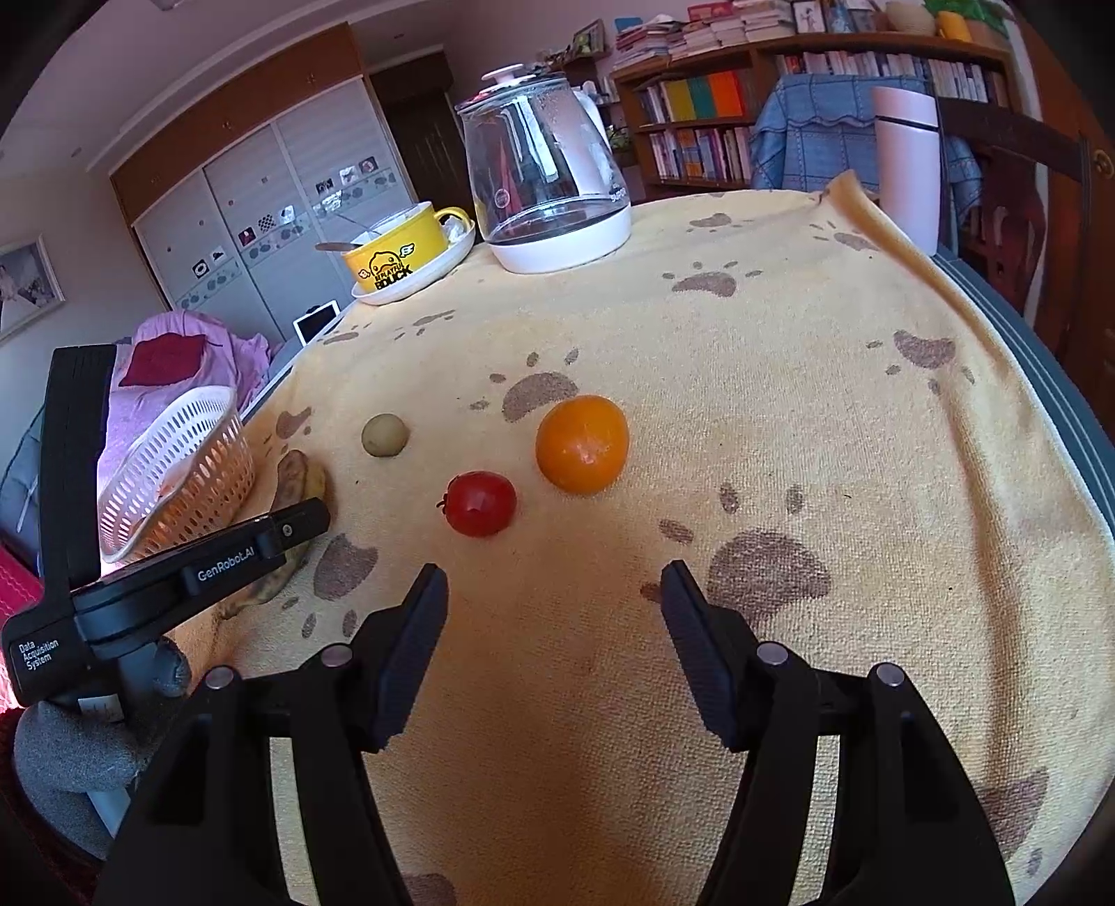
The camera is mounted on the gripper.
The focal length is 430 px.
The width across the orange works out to 36 mm.
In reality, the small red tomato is 29 mm wide.
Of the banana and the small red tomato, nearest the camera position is the small red tomato.
